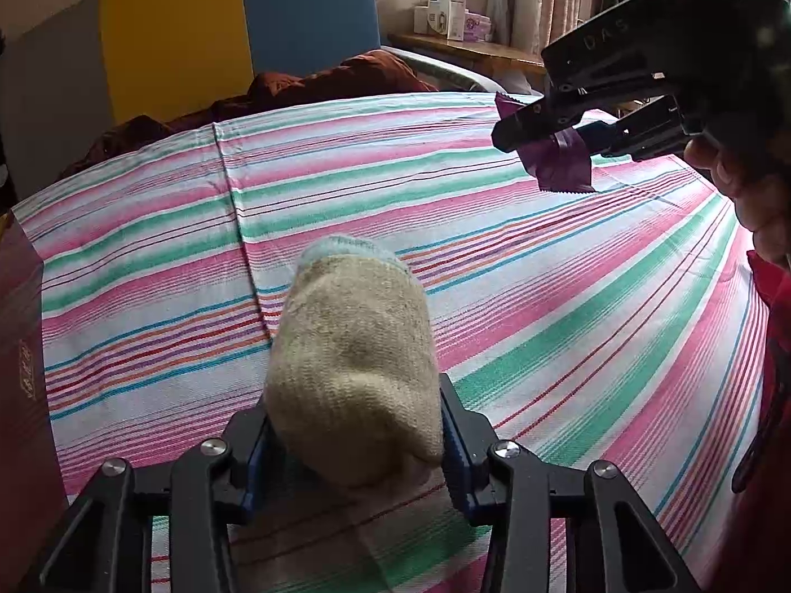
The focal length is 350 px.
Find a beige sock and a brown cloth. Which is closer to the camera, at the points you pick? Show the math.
Beige sock: pixel (352, 396), depth ≈ 7.5 cm
Brown cloth: pixel (374, 73), depth ≈ 43.5 cm
Compare the depths: 7.5 < 43.5
Answer: beige sock
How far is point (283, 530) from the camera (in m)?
0.09
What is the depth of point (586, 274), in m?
0.18
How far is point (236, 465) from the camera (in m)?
0.07
